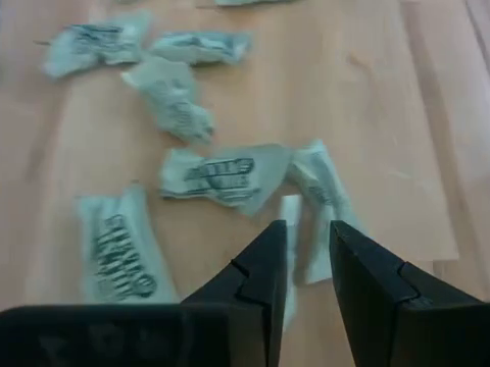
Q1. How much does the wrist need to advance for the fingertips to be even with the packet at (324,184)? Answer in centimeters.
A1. Approx. 3.5 centimeters.

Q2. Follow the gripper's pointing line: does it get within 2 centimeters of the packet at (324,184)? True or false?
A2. True.

